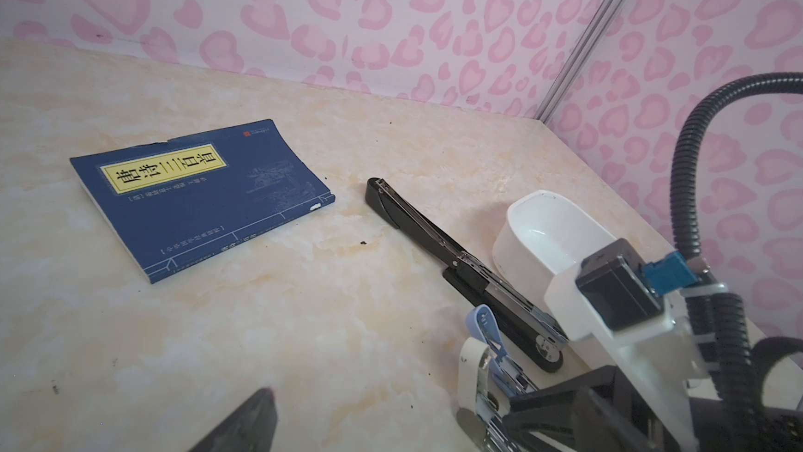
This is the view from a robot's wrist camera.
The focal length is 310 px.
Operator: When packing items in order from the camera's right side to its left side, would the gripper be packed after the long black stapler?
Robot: yes
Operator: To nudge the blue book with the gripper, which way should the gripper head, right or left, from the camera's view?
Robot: left
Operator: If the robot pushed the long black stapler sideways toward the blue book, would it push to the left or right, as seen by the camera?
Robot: left
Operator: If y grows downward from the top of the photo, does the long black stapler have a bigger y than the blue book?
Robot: yes
